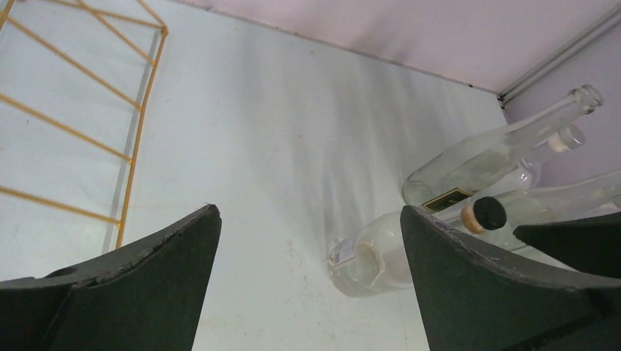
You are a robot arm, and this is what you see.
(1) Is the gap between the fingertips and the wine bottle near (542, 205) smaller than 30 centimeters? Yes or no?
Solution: no
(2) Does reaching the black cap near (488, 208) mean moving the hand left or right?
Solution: right
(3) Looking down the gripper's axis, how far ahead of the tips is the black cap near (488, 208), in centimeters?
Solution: 6.6
